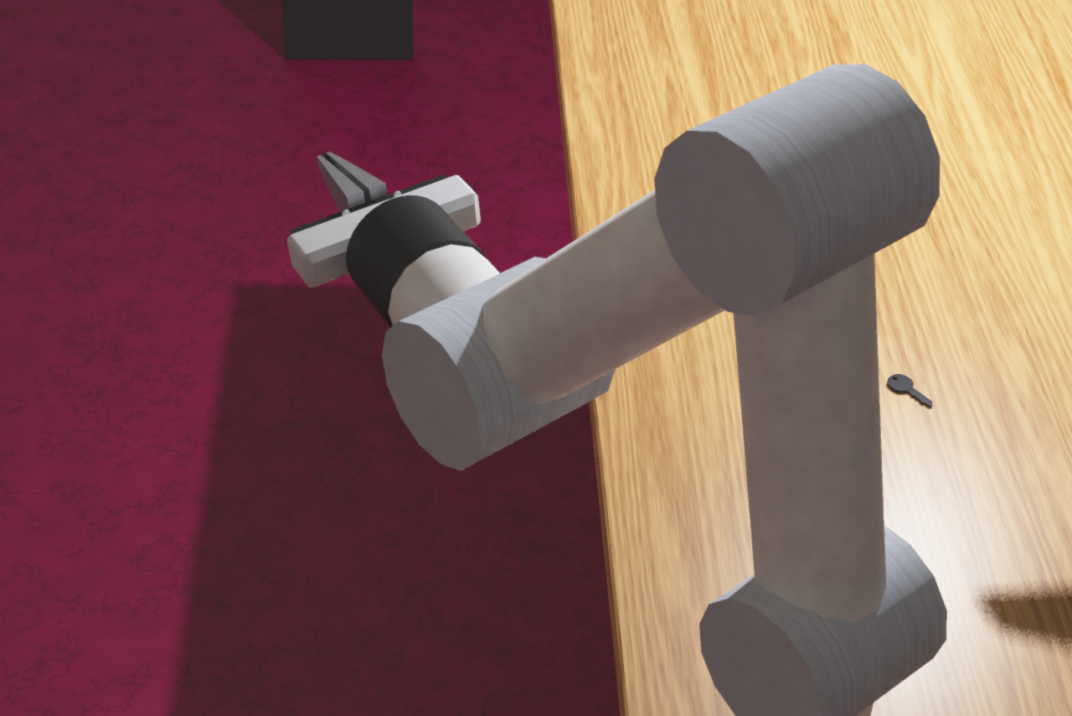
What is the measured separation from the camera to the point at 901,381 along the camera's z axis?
52.36 inches

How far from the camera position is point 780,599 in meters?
0.84

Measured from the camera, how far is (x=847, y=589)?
0.83 m

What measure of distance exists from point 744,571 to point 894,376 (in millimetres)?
246

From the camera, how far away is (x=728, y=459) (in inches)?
49.60

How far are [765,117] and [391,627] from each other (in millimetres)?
1437

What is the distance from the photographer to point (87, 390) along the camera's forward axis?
239.0 cm

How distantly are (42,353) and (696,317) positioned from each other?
5.940 ft

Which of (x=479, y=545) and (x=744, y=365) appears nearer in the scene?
(x=744, y=365)

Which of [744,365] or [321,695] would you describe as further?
[321,695]

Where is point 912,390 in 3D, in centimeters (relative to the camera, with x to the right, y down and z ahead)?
(28.6, 2.5, 132.3)

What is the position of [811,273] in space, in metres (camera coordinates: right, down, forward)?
(0.116, -0.035, 0.729)

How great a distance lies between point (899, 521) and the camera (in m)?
1.22

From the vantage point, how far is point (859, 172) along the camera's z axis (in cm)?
72.8

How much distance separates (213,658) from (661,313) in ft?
4.43

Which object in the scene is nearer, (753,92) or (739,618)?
(739,618)

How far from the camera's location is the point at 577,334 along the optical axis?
0.84 metres
